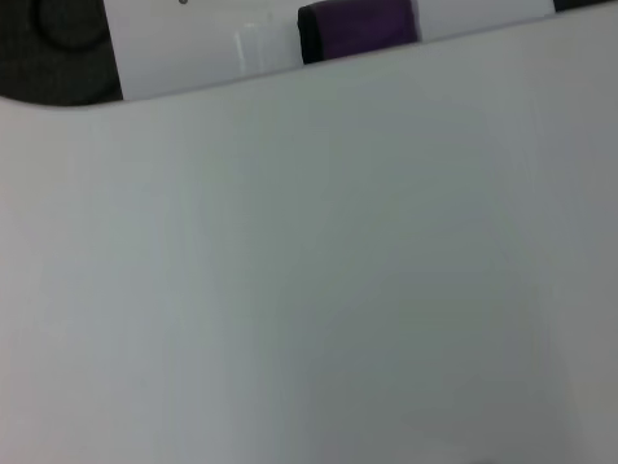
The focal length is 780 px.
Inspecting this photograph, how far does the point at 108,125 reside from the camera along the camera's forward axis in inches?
8.09

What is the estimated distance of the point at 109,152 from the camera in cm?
20.5

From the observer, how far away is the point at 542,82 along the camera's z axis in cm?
20.7

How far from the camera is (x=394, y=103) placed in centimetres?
20.6

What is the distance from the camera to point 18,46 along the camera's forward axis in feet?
1.776

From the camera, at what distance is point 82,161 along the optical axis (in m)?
0.205

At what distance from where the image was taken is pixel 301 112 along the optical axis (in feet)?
0.676
